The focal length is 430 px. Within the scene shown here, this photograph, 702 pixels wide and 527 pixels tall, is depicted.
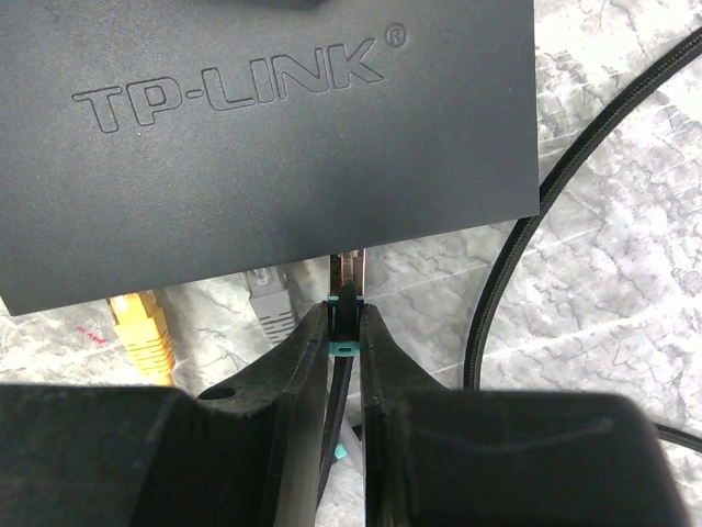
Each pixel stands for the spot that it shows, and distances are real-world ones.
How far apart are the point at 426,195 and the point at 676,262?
0.373 ft

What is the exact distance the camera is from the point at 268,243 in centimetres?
12.3

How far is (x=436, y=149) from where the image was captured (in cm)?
11.8

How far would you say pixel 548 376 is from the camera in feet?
0.585

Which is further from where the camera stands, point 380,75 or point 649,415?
point 649,415

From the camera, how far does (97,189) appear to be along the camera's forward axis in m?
0.114

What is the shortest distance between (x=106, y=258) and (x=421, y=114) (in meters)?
0.096

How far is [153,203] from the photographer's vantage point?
116mm

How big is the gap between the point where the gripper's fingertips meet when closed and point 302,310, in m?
0.019

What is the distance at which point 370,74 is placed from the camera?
0.361 feet

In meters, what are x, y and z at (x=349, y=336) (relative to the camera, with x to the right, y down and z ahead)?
(-0.003, 0.025, 0.142)

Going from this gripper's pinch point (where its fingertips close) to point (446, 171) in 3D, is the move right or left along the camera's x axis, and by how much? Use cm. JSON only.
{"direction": "right", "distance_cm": 3.0}

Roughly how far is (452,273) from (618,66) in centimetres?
8.6

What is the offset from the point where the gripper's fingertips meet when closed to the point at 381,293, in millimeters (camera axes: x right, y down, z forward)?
(13, -7, 10)

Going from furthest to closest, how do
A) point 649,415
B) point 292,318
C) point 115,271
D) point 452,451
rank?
point 649,415, point 292,318, point 115,271, point 452,451

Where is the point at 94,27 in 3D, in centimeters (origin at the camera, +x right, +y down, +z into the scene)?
(-6.3, -5.5, 10.1)

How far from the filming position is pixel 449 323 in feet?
0.544

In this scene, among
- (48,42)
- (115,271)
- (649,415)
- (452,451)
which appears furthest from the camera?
(649,415)

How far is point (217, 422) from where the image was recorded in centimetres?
4.3

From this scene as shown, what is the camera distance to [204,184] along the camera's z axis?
11.6cm

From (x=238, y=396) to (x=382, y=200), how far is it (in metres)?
0.069

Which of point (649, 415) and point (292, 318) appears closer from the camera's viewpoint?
point (292, 318)

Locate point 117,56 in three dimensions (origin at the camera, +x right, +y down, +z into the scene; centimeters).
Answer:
(-5.9, -5.0, 10.4)

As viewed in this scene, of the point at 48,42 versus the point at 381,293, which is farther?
the point at 381,293

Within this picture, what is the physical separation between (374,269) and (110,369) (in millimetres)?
106

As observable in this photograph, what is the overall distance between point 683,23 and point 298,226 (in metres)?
0.137

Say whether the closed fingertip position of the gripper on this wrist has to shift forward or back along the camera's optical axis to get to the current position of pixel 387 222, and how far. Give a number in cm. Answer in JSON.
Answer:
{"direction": "back", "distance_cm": 2.5}
